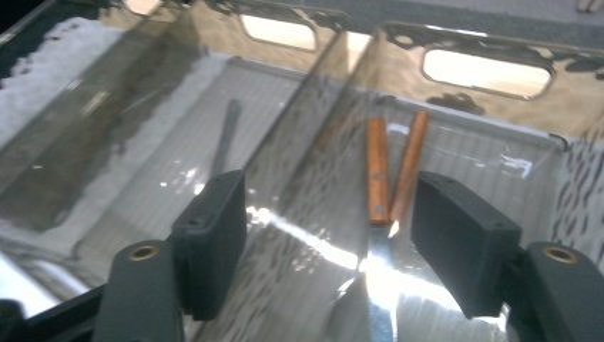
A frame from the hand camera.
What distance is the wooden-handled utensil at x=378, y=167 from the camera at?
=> Maybe 23.5 centimeters.
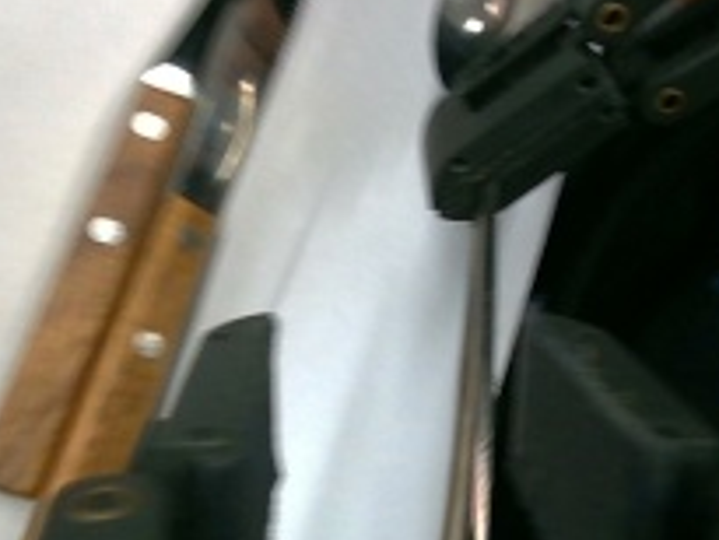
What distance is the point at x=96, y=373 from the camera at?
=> Maybe 16.6 centimeters.
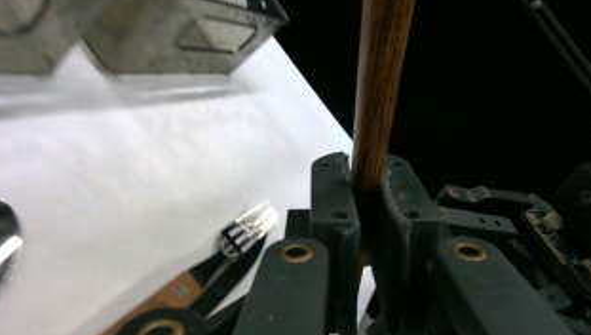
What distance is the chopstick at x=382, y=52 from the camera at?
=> Maybe 7.0 centimeters.
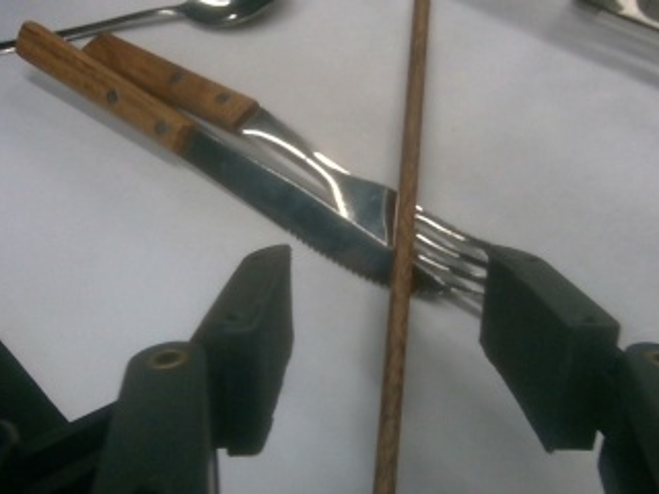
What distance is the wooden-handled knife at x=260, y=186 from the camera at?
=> Maybe 15.5 centimeters.
